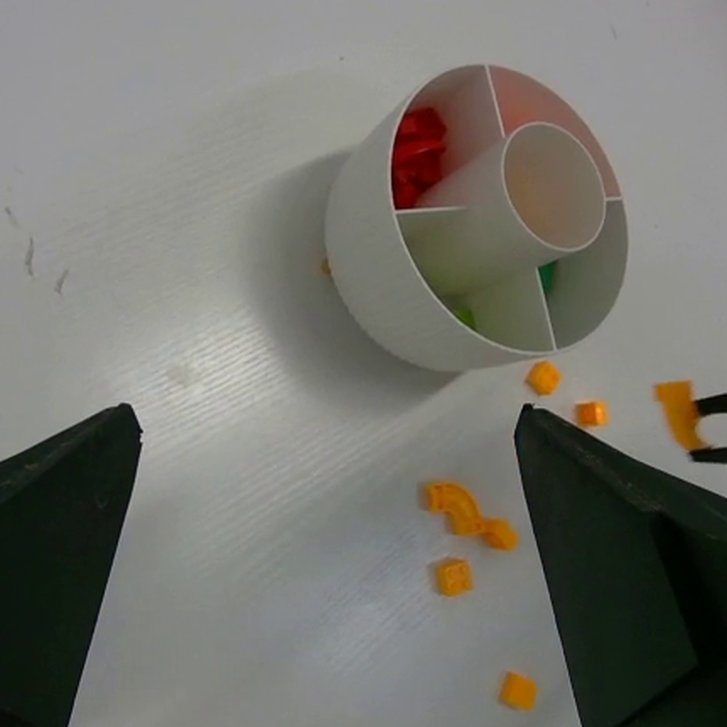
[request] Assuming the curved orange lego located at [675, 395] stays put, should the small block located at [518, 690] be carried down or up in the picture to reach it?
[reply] up
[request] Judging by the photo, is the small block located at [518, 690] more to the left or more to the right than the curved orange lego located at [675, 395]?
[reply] left
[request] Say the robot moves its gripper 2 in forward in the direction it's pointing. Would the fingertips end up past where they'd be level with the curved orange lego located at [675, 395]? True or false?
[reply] false
